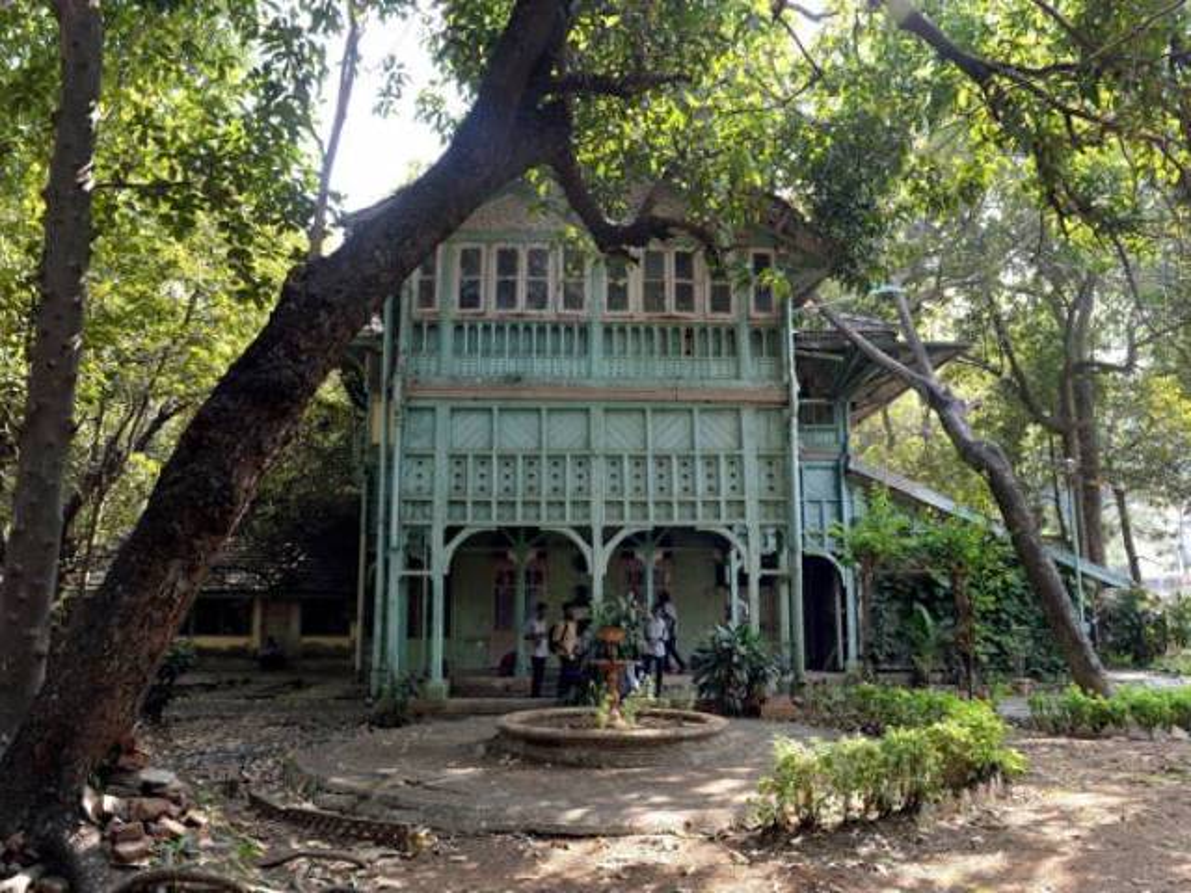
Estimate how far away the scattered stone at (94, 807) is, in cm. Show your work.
Endpoints: (90, 783), (90, 824)
Physical span ≈ 24.1 cm
Span in the image = 824 − 783 = 41 px
Focal length ≈ 980 px
Distance from the camera = focal length × physical span / span in the image = 980 × 24.1 / 41 = 576.0 cm
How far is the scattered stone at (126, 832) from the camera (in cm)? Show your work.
Endpoints: (110, 835), (145, 830)
Physical span ≈ 20.5 cm
Span in the image = √((145 − 110)² + (835 − 830)²) = 35 px
Distance from the camera = focal length × physical span / span in the image = 980 × 20.5 / 35 = 574.0 cm
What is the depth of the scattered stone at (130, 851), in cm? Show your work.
Endpoints: (112, 855), (152, 849)
Physical span ≈ 23.1 cm
Span in the image = √((152 − 112)² + (855 − 849)²) = 40 px
Distance from the camera = focal length × physical span / span in the image = 980 × 23.1 / 40 = 566.0 cm
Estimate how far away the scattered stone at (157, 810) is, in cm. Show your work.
Endpoints: (128, 809), (180, 809)
Physical span ≈ 33.5 cm
Span in the image = 180 − 128 = 52 px
Distance from the camera = focal length × physical span / span in the image = 980 × 33.5 / 52 = 631.3 cm
